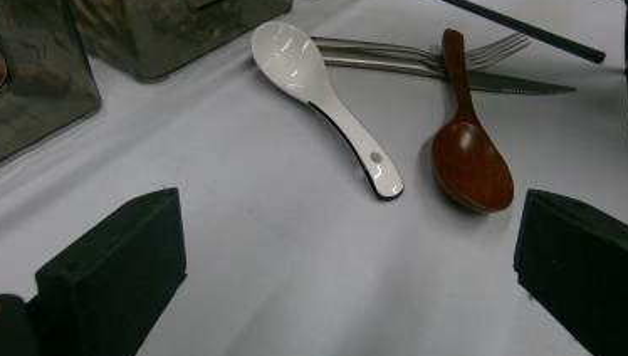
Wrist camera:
Would you say the spot at pixel (469,272) sits under 80 mm away from the camera? True or false?
false
If I drew a straight line from the spot at pixel (308,0) to the spot at pixel (469,272), how long would it be? In mm, please. Digits only.
258
The spot at pixel (277,188) is how far from the camera? In mm, please. Digits only.
170
Which has more distance from the camera: the spot at pixel (566,185) or the spot at pixel (333,20)?
spot at pixel (333,20)
Estimate the camera's range to the spot at pixel (267,333). In mm, please. Digits only.
127
What's the extra depth of the spot at pixel (308,0) beyond the spot at pixel (215,47)? In mm, please. Digits only.
72
